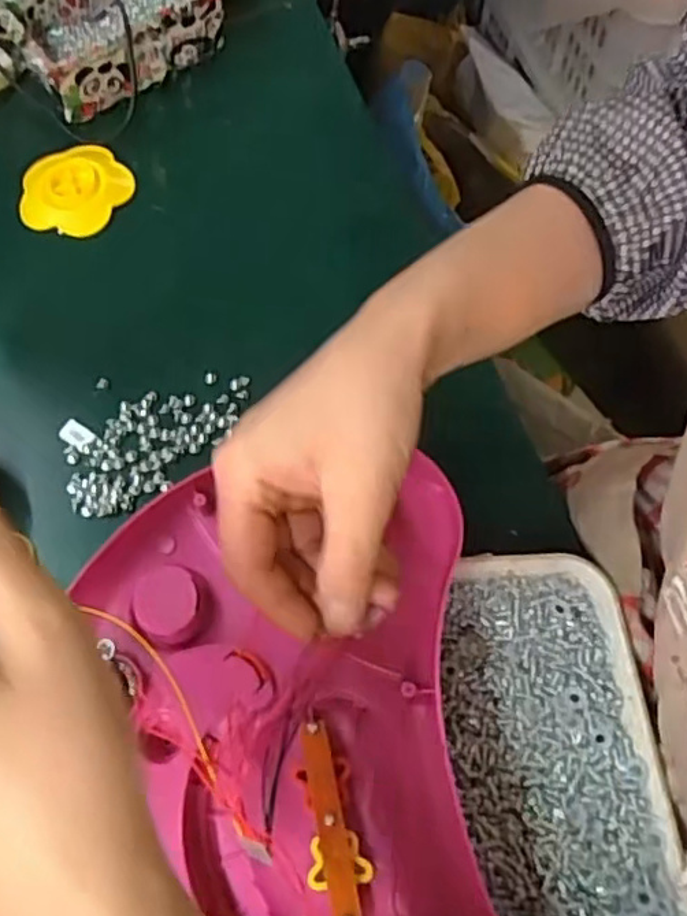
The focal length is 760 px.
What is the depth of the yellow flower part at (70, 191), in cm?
54.1
